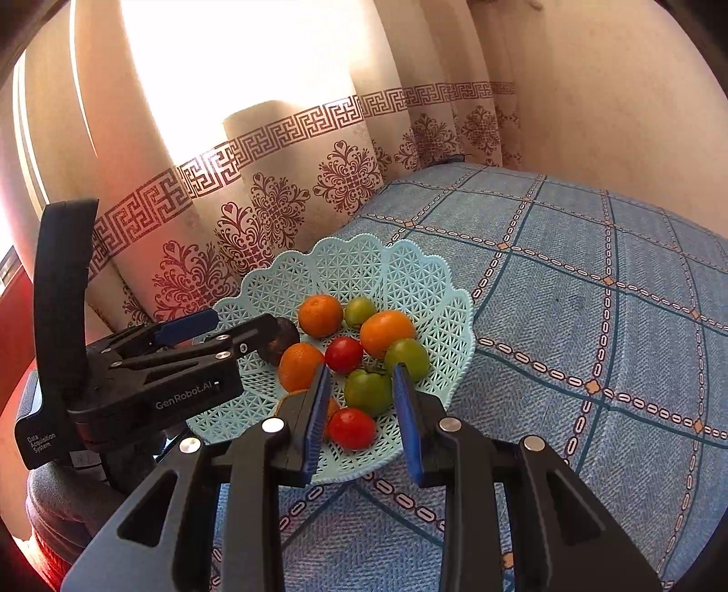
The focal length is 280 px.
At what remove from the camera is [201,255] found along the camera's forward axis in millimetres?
270

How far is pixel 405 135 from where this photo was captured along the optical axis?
0.48 metres

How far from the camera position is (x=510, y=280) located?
0.24 metres

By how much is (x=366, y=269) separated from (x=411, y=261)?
0.159 ft

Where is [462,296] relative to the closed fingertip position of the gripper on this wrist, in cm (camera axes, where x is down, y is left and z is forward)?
(-3.9, -6.4, 4.6)

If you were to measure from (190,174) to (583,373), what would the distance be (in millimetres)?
429

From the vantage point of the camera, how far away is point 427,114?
527 millimetres

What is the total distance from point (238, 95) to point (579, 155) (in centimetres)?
109.2

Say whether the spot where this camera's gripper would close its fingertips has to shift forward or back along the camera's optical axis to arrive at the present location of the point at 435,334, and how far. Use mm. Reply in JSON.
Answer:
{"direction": "forward", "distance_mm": 67}

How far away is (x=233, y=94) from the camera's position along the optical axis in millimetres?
309

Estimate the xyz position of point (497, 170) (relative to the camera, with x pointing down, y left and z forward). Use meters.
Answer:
(-0.248, -0.261, 0.453)

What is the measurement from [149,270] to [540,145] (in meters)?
1.22

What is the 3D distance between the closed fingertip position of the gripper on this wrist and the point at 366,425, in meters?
0.04

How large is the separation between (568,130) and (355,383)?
1130mm

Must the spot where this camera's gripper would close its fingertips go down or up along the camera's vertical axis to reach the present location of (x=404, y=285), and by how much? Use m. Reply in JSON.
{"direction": "up", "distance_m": 0.049}

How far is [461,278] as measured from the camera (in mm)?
263

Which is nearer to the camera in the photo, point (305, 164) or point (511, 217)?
point (511, 217)

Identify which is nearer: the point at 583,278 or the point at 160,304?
the point at 583,278

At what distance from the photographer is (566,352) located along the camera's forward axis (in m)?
0.17

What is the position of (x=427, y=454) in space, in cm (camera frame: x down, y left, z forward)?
(4.2, -1.8, 6.6)

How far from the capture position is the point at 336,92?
0.36 metres

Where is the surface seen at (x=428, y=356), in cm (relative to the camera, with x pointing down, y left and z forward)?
(3.7, -4.4, 17.7)

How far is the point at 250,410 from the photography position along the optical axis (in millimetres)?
195

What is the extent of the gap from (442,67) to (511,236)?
18.87 inches

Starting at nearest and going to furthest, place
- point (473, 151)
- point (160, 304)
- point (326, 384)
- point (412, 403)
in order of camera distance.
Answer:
point (412, 403) → point (326, 384) → point (160, 304) → point (473, 151)

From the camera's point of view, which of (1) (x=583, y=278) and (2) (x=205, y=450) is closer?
(2) (x=205, y=450)

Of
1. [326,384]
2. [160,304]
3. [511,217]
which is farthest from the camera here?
[511,217]
